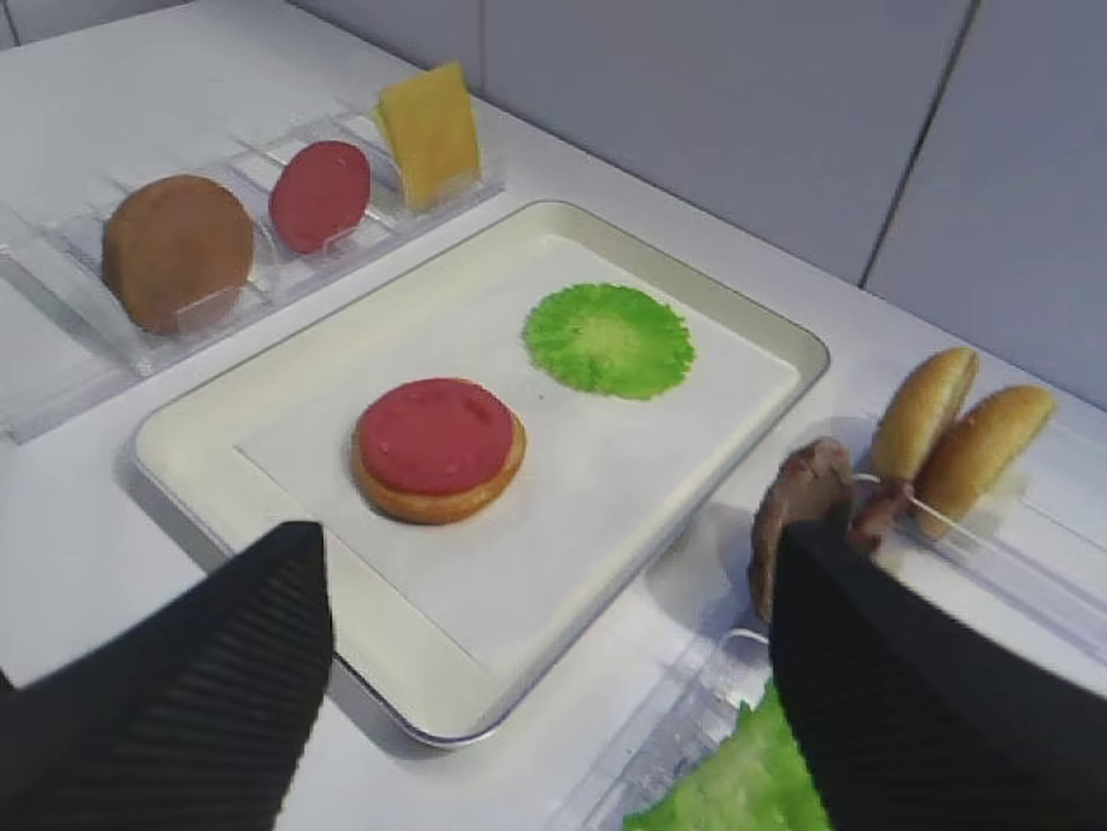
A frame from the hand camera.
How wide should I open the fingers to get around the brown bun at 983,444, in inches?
1.3 in

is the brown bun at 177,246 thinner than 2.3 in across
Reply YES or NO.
NO

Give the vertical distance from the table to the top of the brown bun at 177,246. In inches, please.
3.9 in

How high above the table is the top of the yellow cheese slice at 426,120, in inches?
3.3 in

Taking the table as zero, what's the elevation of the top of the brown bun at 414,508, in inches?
0.8 in

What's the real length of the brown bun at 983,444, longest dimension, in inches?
3.1 in

